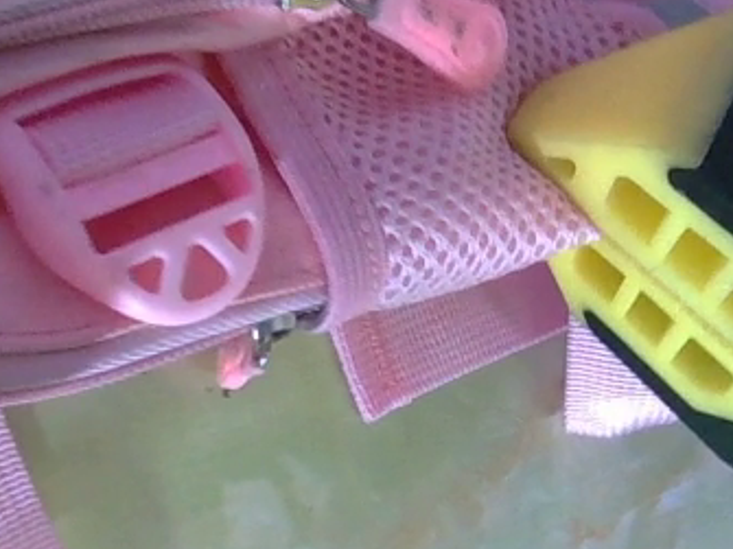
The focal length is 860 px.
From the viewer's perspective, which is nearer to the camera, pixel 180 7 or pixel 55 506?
pixel 180 7

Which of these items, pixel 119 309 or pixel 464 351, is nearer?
pixel 119 309

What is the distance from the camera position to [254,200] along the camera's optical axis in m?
0.114

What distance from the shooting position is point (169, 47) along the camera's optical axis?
4.55 inches

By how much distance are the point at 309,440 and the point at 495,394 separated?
0.051m

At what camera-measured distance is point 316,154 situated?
0.416ft

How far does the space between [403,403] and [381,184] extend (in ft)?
0.230

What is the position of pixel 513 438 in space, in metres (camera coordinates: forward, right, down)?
(0.205, 0.034, 0.038)

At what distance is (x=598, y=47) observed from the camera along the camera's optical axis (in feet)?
0.529

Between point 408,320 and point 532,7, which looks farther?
point 408,320

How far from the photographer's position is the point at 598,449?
220 mm

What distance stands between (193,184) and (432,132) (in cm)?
4.3

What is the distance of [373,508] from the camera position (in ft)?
0.590

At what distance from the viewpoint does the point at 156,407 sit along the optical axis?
15.6cm

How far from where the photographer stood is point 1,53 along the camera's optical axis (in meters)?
0.103

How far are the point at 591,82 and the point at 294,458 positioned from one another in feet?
0.290

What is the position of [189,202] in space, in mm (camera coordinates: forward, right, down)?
(112, -23, -9)

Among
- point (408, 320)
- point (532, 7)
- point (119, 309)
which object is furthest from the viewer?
point (408, 320)

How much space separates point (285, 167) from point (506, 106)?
1.77 inches

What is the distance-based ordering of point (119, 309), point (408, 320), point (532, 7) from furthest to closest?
point (408, 320) > point (532, 7) > point (119, 309)

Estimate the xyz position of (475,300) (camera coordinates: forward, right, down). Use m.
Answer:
(0.198, 0.024, 0.006)

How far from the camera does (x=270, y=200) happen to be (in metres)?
0.123

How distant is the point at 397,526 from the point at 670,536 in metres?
0.088
